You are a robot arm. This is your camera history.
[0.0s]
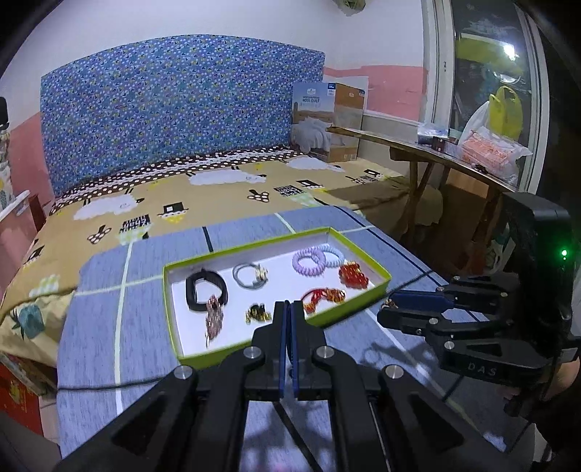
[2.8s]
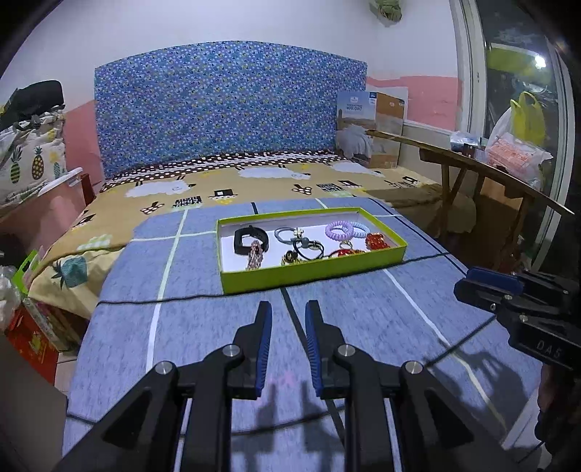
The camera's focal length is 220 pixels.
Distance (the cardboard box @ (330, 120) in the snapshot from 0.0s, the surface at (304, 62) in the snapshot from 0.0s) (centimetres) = 61.8
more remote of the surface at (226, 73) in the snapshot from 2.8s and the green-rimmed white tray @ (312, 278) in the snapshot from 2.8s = surface at (226, 73) in the snapshot from 2.8s
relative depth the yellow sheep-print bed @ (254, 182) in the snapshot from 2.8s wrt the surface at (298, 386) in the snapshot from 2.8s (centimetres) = 74.5
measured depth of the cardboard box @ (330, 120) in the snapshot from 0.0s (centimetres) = 112.8
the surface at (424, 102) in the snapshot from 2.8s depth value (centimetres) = 105.6
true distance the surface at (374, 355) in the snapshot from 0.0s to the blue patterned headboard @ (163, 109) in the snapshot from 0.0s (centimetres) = 142.5
